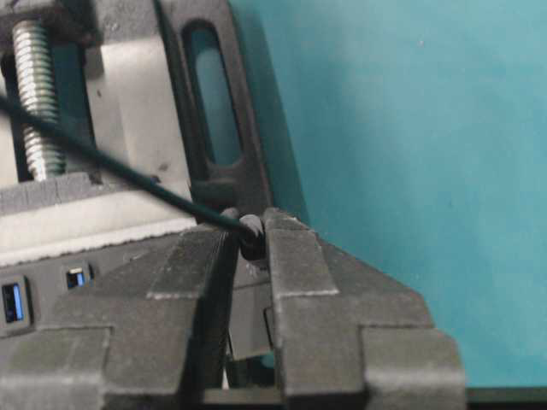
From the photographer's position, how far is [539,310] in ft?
0.800

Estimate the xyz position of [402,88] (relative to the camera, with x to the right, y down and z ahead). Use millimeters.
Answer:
(62, -58, 260)

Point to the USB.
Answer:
[254,242]

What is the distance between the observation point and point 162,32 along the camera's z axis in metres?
0.236

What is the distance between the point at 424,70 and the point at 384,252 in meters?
0.089

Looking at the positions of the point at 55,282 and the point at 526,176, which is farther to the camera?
the point at 526,176

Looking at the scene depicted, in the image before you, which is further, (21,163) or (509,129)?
(509,129)

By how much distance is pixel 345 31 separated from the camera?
0.868 ft

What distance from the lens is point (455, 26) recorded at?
0.876 ft

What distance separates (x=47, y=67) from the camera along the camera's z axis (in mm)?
213

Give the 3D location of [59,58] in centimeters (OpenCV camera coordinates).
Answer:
(-8.9, -6.5, 23.5)

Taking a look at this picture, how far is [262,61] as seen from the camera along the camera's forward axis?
26.0cm

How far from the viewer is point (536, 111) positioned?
261mm

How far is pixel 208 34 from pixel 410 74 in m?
0.097

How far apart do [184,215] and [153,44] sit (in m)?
0.083

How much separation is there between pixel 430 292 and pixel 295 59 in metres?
0.123

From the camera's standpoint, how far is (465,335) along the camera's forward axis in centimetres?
24.1

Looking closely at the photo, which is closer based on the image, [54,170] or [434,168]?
[54,170]
